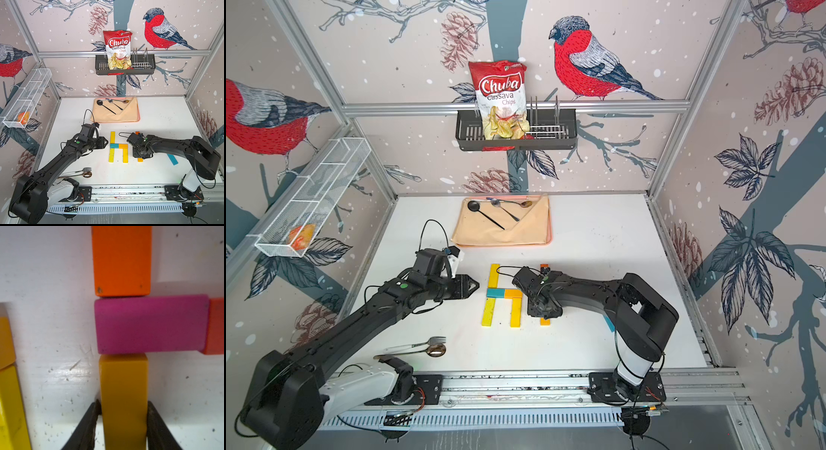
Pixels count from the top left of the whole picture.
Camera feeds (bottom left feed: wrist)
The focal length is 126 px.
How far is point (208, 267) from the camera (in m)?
0.073
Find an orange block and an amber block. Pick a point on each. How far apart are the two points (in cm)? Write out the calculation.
Orange block: at (121, 261), depth ≈ 6.2 cm
Amber block: at (124, 380), depth ≈ 7.4 cm
Offset across the image ≈ 5.9 cm
Depth offset = 7.4 - 6.2 = 1.2 cm
Straight-line distance = √(offset across the image² + depth offset²) = √(5.9² + 1.2²) = 6.0 cm
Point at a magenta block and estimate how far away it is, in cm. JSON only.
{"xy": [151, 324], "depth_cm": 6.8}
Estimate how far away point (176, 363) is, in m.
0.088
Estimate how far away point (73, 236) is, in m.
0.071
